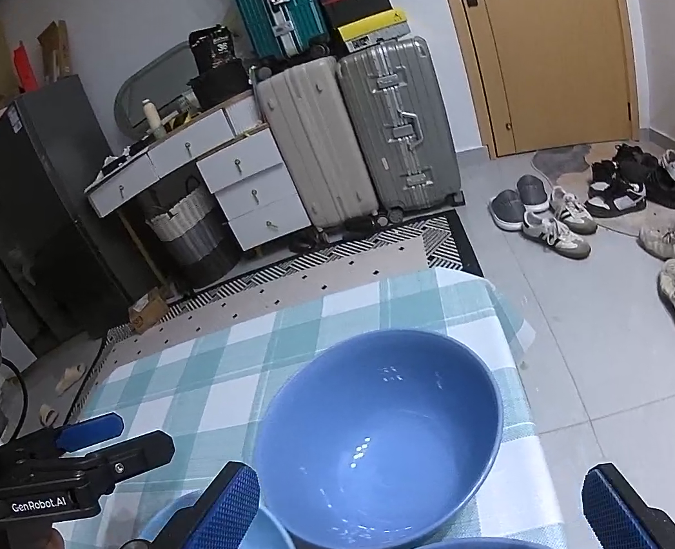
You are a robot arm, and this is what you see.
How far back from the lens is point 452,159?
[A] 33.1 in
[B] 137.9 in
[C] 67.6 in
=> C
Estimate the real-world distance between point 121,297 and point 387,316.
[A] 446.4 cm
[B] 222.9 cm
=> B
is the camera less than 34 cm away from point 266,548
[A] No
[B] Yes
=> B
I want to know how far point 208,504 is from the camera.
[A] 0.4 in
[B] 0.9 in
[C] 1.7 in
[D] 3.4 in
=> D
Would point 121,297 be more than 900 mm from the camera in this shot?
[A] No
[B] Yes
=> B
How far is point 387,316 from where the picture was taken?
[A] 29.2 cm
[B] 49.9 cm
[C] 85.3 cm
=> B
